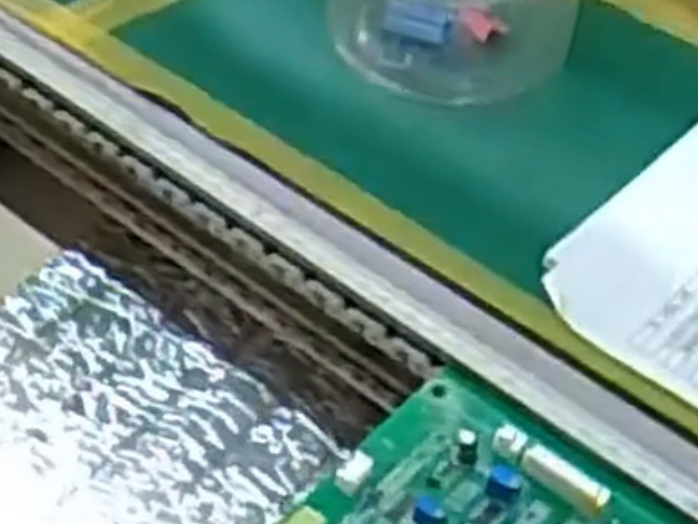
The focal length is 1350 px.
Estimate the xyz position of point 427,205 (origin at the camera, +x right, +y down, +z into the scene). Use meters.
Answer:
(0.030, -0.021, 0.508)

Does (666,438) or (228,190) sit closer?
(666,438)

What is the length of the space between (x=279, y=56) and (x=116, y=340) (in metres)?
0.14

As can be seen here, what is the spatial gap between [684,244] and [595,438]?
0.08m

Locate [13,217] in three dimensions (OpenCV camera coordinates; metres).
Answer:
(-0.157, -0.021, 0.636)

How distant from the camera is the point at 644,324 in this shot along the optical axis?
0.43m

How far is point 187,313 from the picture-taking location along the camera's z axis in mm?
579

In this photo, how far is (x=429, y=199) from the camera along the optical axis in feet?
1.67

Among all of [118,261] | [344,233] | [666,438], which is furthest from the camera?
[118,261]

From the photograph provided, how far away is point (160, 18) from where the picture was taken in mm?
550

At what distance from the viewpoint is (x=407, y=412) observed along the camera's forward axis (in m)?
0.43

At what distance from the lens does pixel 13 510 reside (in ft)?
1.70

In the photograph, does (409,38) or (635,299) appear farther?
(409,38)

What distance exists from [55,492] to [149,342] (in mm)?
78

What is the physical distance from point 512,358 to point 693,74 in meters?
0.17

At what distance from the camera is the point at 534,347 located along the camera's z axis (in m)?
0.43

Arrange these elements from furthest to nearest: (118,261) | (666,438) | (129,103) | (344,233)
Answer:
(118,261) → (129,103) → (344,233) → (666,438)

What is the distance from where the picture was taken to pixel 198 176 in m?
0.49

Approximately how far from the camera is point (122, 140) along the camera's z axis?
20.17 inches

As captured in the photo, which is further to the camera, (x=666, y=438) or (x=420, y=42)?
(x=420, y=42)

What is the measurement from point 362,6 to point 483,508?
0.23 metres

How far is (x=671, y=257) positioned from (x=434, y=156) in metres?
0.11

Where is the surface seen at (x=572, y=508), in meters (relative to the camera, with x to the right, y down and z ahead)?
(0.067, 0.074, 0.404)
